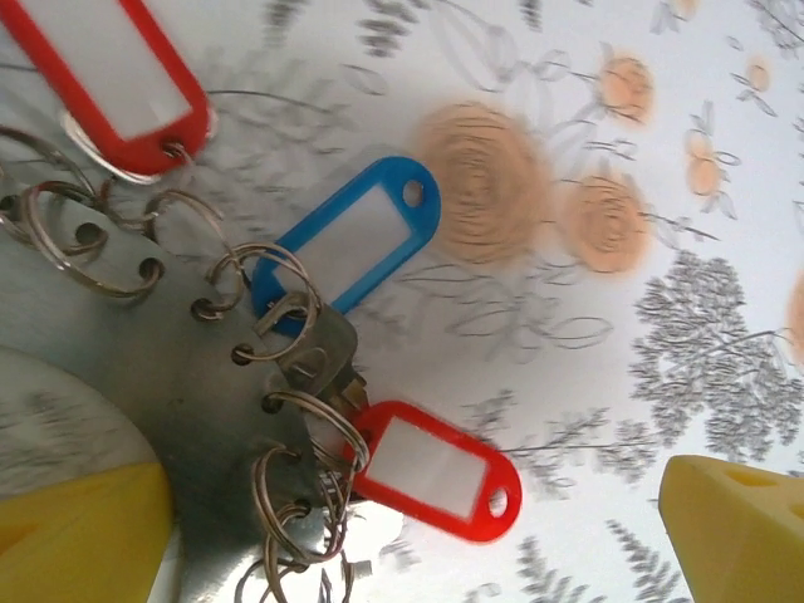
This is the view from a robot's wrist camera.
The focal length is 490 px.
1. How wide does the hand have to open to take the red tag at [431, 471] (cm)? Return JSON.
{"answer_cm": 2.3}
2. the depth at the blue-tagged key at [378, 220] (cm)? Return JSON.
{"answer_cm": 11.1}
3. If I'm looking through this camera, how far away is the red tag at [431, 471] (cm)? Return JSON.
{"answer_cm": 11.6}
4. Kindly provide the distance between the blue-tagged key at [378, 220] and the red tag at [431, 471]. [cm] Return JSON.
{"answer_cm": 6.0}
